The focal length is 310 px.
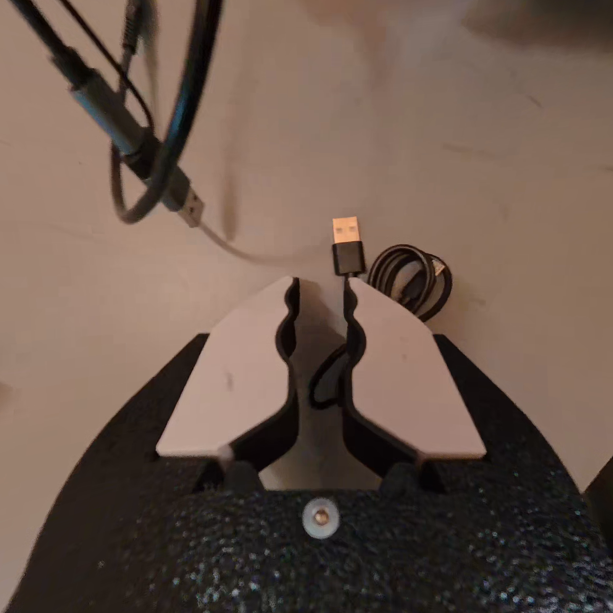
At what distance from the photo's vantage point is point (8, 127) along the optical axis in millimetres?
150

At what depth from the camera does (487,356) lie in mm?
157

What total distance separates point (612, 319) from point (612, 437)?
65 millimetres

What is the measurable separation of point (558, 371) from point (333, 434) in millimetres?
125

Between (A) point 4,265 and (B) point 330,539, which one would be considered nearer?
(B) point 330,539

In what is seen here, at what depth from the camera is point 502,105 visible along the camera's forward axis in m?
0.149

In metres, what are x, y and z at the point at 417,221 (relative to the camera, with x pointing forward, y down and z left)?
(0.153, -0.043, -0.057)

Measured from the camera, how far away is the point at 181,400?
0.245 ft

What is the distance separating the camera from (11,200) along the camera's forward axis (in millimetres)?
152

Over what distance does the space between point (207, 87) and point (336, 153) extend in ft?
0.224

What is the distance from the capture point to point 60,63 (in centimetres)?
7.9

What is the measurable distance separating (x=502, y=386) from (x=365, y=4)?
203mm

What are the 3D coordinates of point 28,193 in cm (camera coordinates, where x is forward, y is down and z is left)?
(15.2, -5.3, 12.9)

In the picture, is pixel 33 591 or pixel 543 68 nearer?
pixel 33 591

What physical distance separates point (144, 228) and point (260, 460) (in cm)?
12.8

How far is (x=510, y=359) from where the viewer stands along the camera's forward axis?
157 millimetres

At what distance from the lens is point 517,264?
0.154 meters

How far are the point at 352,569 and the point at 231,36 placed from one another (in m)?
0.199

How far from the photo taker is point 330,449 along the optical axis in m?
0.159

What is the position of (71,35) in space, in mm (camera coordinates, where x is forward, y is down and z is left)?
(147, -124, 107)

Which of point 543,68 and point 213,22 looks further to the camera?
point 543,68
